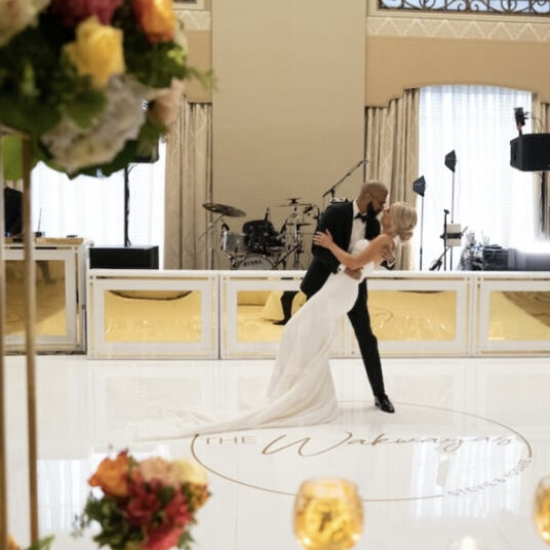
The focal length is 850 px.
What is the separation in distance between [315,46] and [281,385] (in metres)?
6.58

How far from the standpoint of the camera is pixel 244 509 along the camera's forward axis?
379cm

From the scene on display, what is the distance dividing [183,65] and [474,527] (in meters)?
2.87

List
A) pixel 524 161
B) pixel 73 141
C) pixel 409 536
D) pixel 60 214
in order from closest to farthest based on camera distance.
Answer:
1. pixel 73 141
2. pixel 409 536
3. pixel 524 161
4. pixel 60 214

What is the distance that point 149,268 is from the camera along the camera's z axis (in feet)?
26.4

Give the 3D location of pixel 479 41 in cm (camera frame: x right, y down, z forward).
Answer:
(265, -302, 1095)

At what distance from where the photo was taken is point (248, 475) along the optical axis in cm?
428

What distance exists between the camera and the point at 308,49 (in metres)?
10.8

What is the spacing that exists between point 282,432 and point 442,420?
1.12 meters

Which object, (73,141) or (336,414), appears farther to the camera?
(336,414)

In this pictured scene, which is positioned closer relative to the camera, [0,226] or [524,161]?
[0,226]

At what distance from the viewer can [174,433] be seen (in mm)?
5069

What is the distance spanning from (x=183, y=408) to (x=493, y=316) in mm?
3395

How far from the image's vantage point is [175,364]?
7334mm

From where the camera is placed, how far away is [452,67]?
10935 mm

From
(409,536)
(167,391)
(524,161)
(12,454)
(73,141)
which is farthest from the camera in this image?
(524,161)

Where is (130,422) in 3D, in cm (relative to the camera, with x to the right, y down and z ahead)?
(-92, 94, 541)

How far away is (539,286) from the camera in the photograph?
7.84 m

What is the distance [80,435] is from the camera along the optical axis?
16.6 feet

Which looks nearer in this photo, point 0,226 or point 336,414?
point 0,226

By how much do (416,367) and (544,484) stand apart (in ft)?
19.7

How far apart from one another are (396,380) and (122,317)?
252cm

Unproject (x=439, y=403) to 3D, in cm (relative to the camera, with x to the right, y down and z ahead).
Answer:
(117, 91, 594)
